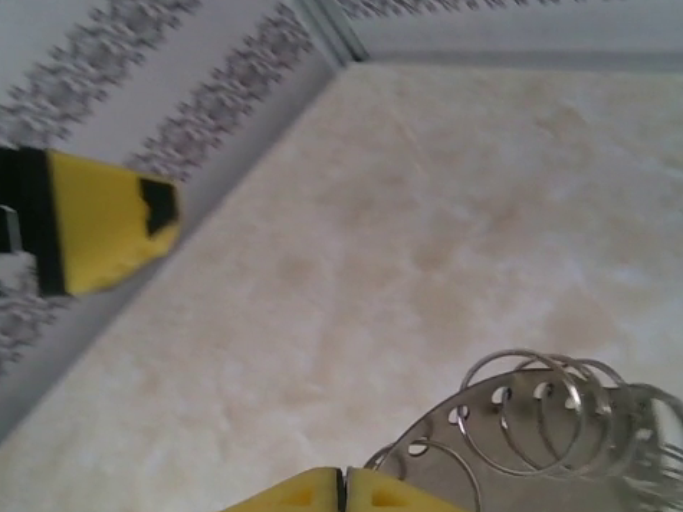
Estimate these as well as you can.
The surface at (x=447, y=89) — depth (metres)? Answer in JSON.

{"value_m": 0.569}

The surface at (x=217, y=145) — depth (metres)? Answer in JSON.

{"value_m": 0.734}

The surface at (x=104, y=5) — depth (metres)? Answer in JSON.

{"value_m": 0.623}

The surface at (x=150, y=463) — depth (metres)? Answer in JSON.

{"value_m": 0.465}

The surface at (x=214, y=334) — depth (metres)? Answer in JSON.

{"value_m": 0.532}

